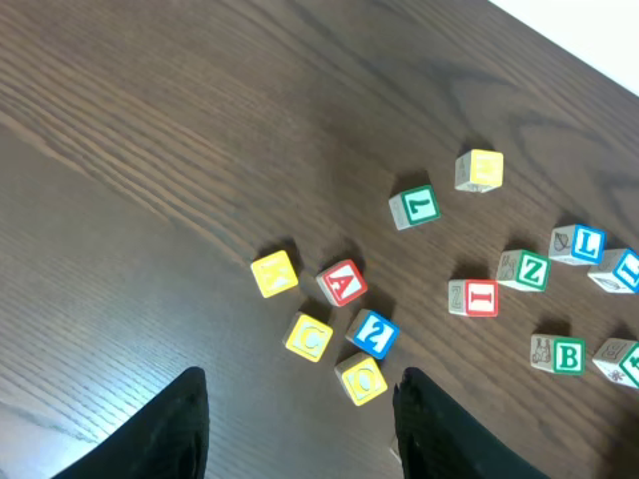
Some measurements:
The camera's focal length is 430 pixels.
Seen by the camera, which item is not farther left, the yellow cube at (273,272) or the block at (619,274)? the block
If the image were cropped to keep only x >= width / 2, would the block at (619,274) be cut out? no
